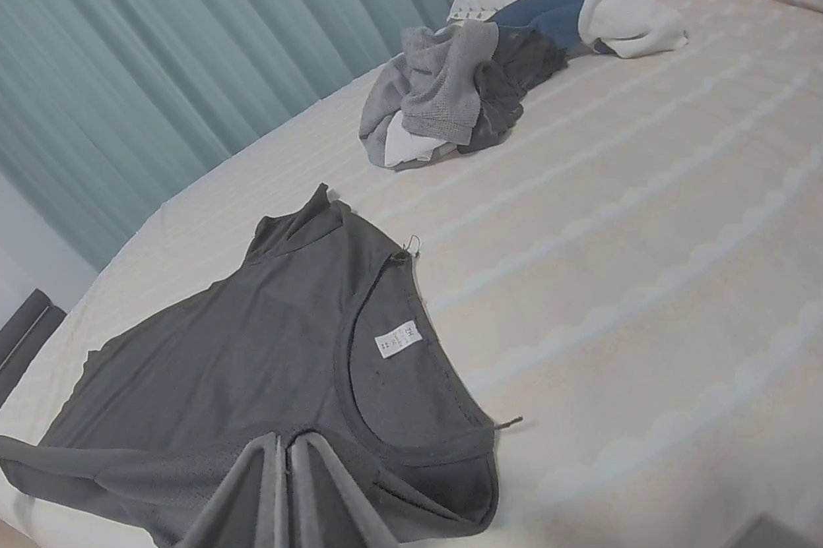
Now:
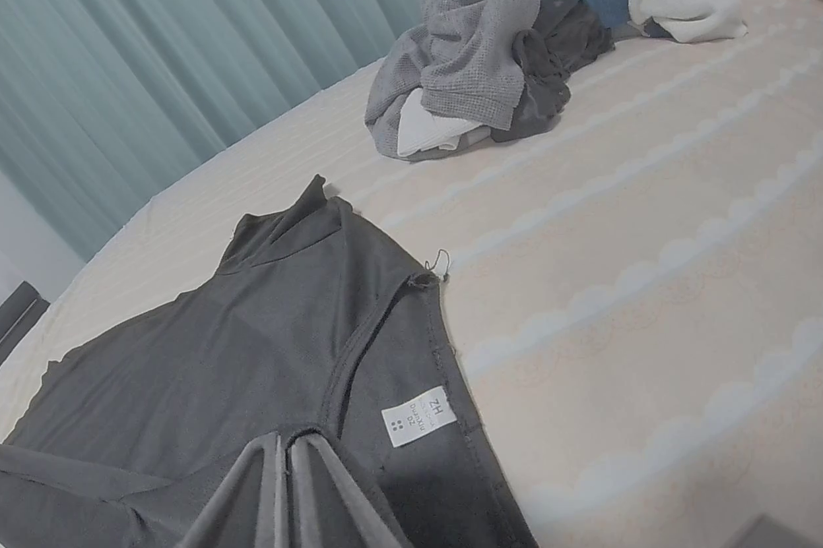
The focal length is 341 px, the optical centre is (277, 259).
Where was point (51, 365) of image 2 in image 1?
[91, 354]
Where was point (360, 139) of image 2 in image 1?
[355, 150]
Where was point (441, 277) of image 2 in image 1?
[414, 254]
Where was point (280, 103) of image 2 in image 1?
[279, 110]
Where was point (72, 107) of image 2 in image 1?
[80, 120]
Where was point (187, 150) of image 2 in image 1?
[192, 157]
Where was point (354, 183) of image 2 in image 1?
[351, 189]
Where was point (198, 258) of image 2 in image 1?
[224, 254]
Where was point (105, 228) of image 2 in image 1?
[113, 235]
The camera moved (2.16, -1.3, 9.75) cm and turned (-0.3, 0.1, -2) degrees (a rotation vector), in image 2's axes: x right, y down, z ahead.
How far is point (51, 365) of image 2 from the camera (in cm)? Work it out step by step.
In image 1: (91, 354)
Lens distortion: too large to triangulate
Depth ≈ 53.0 cm
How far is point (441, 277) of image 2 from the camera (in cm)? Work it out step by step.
In image 1: (414, 254)
Lens distortion: too large to triangulate
Depth ≈ 20.6 cm
